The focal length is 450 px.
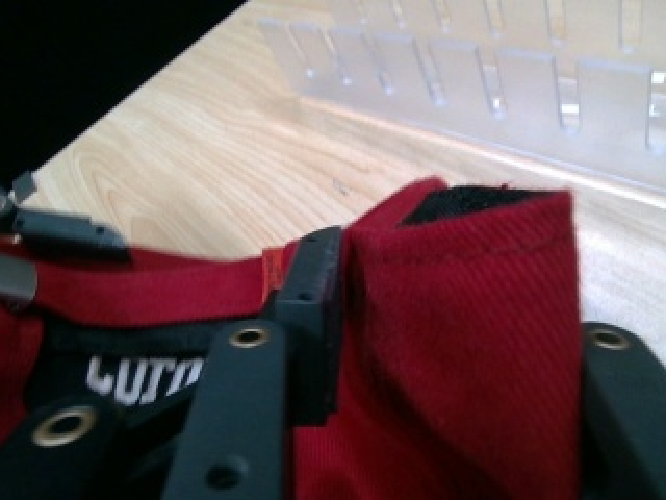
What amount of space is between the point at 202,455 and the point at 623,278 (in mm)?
198

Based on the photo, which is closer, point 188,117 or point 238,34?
point 188,117

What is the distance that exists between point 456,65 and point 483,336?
7.76 inches

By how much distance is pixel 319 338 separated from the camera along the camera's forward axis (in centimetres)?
7.7

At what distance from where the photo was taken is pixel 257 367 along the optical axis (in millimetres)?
66

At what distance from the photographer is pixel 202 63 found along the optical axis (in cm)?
47.4

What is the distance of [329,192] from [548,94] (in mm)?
139

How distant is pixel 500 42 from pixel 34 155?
0.60 m

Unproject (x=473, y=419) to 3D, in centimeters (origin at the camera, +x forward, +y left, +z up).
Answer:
(7.2, -2.3, -2.8)

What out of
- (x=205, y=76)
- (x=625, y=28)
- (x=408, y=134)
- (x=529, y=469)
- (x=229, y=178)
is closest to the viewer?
(x=529, y=469)

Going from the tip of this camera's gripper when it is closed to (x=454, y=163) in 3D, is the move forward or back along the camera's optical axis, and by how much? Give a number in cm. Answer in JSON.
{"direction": "forward", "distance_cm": 15.4}

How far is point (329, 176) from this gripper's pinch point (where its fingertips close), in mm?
198

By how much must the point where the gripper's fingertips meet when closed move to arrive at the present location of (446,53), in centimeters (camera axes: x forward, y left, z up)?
(11.6, -4.2, 10.4)

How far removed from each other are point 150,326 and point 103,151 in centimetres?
32.5

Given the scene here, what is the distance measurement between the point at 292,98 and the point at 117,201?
0.17m

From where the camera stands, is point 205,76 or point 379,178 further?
point 205,76

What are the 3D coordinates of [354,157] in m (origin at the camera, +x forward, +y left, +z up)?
(0.300, -0.015, 0.062)

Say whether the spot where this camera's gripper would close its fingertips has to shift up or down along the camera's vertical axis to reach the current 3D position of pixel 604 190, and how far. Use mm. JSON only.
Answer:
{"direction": "up", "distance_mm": 33}

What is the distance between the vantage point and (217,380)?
0.06 m

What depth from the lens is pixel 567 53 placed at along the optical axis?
252 millimetres

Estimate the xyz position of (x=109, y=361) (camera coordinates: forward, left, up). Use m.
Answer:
(0.184, 0.089, -0.044)

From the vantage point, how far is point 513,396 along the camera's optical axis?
0.07m

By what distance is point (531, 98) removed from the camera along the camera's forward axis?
0.21 m

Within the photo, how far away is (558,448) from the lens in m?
0.06

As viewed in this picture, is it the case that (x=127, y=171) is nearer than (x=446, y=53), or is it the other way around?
(x=446, y=53)

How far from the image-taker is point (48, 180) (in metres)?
0.45

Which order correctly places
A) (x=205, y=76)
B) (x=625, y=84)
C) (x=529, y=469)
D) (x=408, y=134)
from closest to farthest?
(x=529, y=469), (x=625, y=84), (x=408, y=134), (x=205, y=76)
